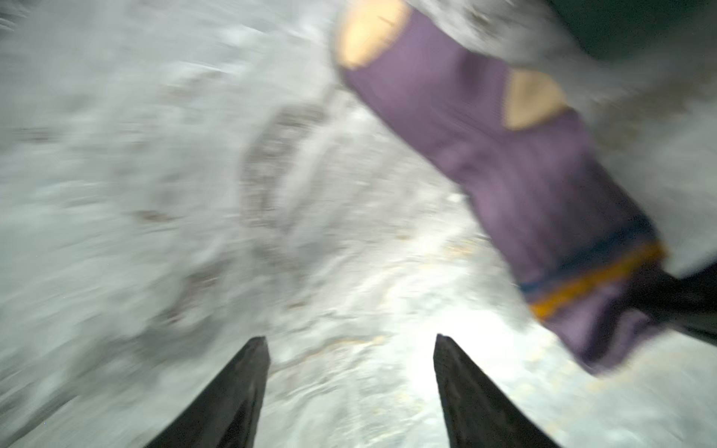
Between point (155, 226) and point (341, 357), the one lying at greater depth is point (155, 226).
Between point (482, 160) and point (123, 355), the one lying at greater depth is point (123, 355).
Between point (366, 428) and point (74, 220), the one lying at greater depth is point (74, 220).
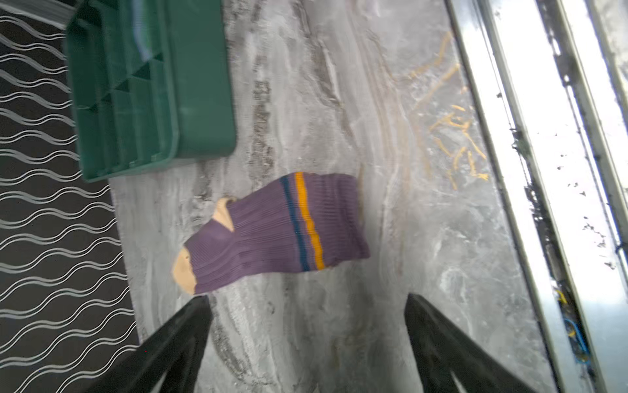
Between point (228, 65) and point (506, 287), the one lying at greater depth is point (228, 65).
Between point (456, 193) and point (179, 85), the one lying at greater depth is point (179, 85).
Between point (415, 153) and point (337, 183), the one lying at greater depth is point (337, 183).
